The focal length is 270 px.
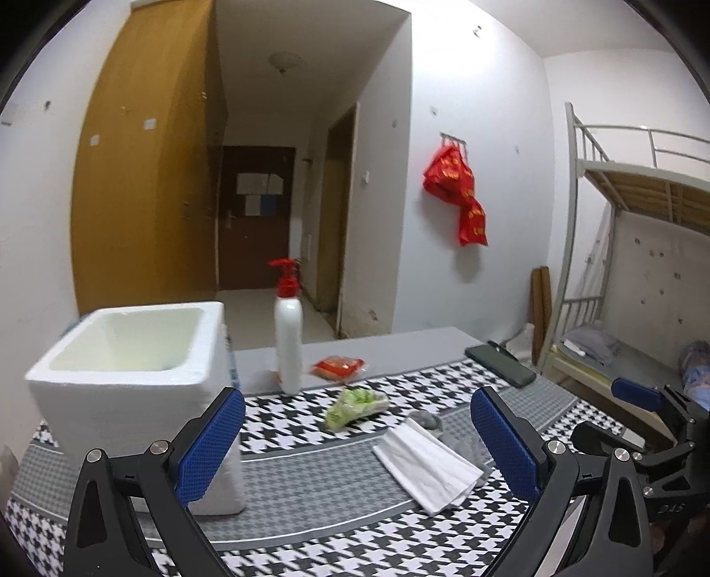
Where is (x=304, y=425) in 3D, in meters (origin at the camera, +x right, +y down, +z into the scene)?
(-0.071, 0.156, 0.337)

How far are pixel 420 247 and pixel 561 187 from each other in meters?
1.697

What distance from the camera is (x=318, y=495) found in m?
0.233

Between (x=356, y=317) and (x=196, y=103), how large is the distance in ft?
6.699

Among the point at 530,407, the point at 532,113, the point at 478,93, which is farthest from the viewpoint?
the point at 532,113

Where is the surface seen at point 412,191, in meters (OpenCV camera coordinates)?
(0.300, -0.632, 1.358)

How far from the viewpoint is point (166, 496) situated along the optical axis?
1.70 inches

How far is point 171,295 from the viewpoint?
4.399 feet

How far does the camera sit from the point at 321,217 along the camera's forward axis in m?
2.769

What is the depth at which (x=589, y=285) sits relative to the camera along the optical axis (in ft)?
5.490

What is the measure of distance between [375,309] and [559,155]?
7.363 feet

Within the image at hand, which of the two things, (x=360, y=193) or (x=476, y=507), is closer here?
(x=476, y=507)

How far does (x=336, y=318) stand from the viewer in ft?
9.061

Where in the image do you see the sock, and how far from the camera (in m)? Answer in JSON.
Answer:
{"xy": [427, 420], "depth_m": 0.318}

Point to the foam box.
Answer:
(129, 369)

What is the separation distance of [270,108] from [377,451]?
4.049m

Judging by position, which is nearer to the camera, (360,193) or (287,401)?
(287,401)

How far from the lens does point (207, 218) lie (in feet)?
8.424

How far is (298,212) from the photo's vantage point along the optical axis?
12.051 ft

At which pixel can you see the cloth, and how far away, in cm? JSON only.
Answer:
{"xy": [428, 464], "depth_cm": 24.9}
